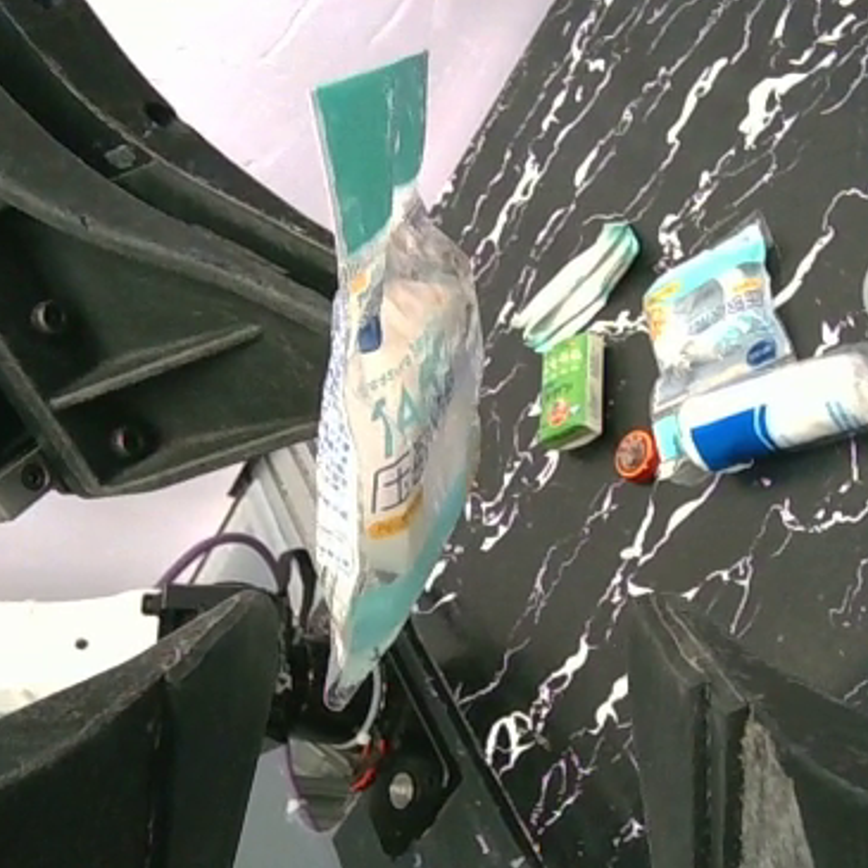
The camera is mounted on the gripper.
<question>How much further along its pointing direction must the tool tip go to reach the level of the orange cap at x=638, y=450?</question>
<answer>Approx. 23.4 centimetres.</answer>
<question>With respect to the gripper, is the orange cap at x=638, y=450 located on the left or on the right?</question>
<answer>Right for the orange cap at x=638, y=450.</answer>
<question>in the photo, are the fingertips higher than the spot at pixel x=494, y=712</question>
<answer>Yes.</answer>
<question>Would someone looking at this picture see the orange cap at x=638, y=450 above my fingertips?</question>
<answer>Yes.</answer>
